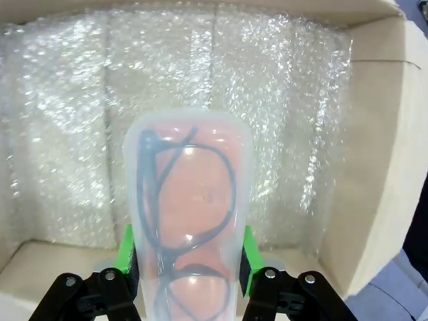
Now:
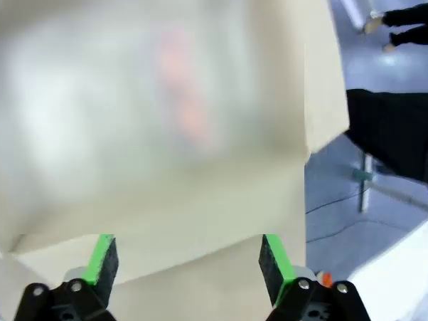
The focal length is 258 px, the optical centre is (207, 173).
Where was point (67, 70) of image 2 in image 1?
[89, 97]
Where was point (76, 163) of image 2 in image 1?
[80, 208]
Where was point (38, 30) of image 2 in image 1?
[64, 30]
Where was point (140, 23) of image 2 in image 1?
[201, 62]
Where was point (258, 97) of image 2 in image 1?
[318, 203]
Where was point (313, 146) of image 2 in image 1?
[355, 290]
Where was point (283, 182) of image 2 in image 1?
hidden
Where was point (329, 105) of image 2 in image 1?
[391, 238]
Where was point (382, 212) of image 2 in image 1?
[390, 282]
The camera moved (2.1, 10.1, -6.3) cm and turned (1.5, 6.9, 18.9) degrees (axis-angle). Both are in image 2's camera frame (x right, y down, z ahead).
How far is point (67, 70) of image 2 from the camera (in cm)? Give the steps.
Same point in image 1: (89, 97)
Lens distortion: too large to triangulate
Depth by eye ~ 25.7 cm
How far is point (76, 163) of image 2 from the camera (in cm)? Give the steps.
Same point in image 1: (80, 208)
Lens distortion: too large to triangulate
Depth by eye ~ 29.1 cm
